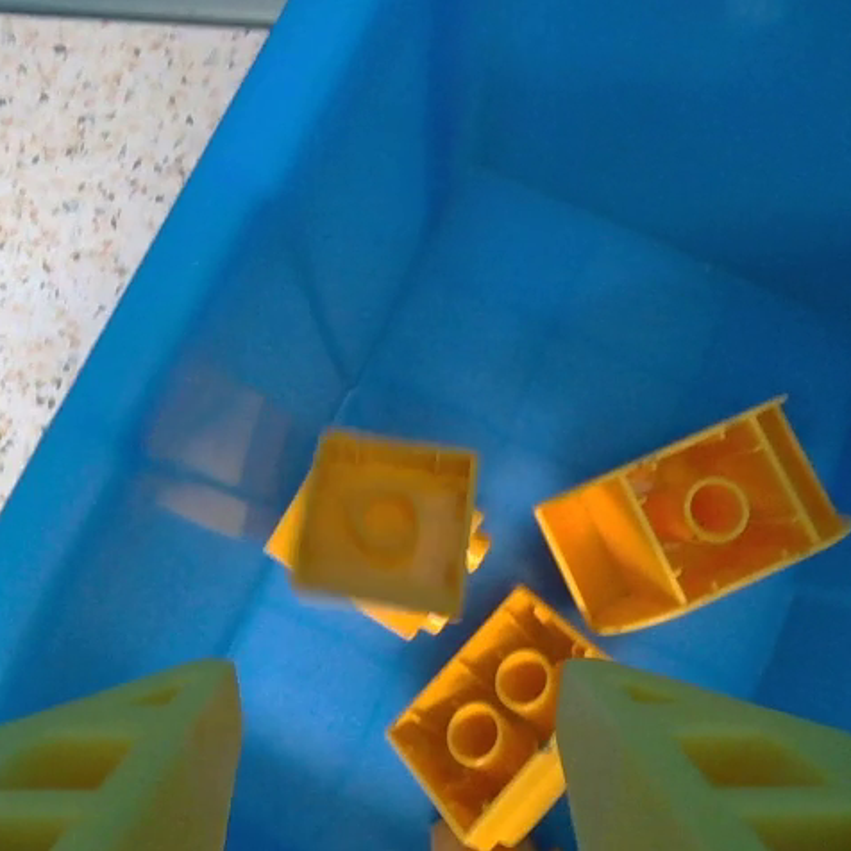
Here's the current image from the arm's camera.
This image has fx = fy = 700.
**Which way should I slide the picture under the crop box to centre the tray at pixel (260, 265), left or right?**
right

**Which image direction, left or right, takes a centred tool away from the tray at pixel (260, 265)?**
right

